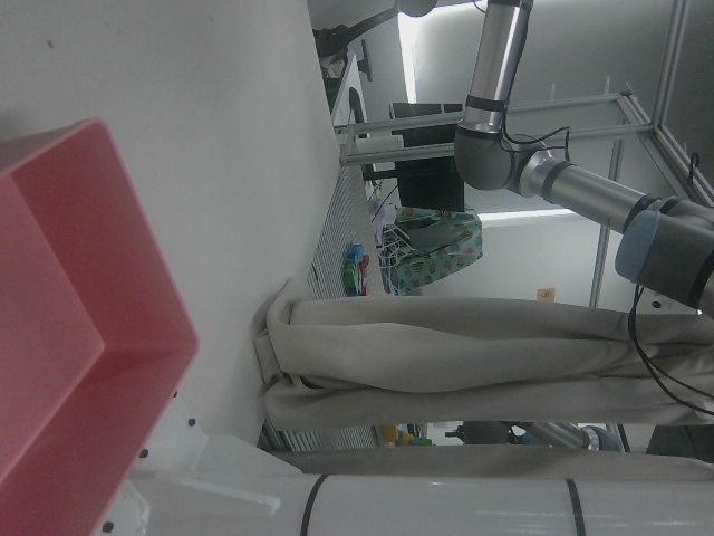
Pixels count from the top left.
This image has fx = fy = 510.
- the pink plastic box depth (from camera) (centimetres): 51
